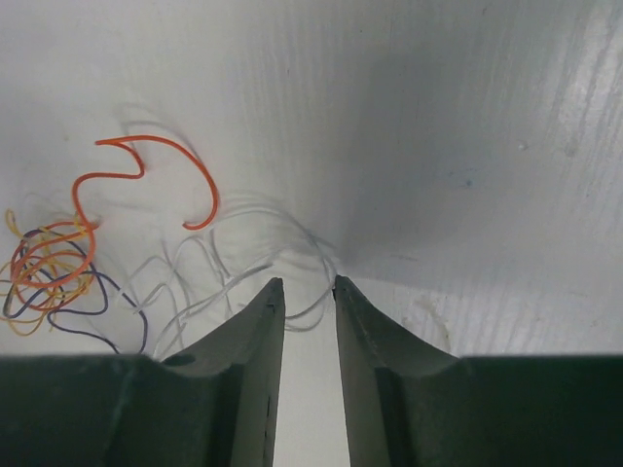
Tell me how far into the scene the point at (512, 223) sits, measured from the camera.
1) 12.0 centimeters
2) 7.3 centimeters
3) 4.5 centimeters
1
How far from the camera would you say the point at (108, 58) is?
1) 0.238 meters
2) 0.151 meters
2
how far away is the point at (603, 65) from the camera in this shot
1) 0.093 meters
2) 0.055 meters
1
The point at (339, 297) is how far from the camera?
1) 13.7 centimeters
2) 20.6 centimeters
1
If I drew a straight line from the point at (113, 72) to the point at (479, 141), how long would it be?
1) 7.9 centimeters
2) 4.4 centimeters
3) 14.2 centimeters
3
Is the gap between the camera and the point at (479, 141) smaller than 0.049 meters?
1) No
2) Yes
1
